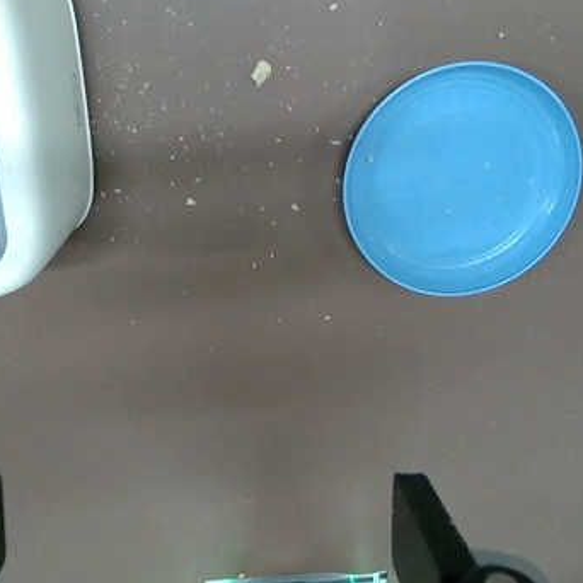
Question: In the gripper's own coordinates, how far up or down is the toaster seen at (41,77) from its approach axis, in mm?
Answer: Up 140 millimetres.

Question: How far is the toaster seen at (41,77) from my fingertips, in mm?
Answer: Around 319 millimetres.

